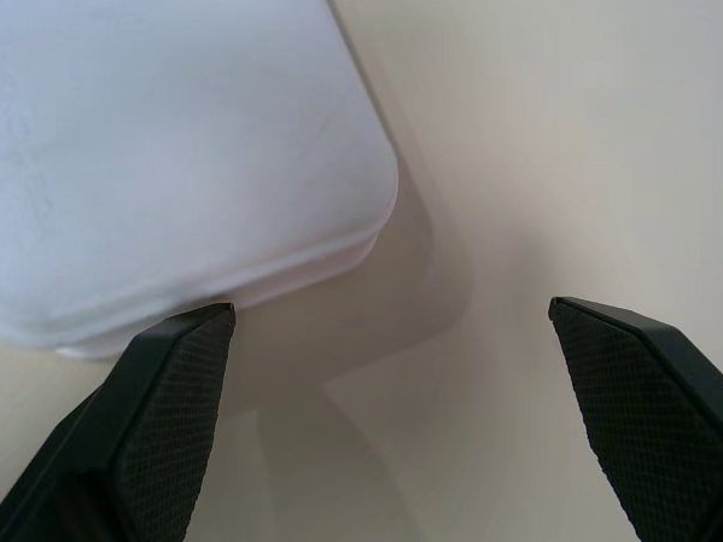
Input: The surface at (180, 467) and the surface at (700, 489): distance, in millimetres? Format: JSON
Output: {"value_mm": 70}
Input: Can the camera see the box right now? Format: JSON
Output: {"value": true}
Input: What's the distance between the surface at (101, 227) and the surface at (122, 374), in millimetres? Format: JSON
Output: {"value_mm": 31}
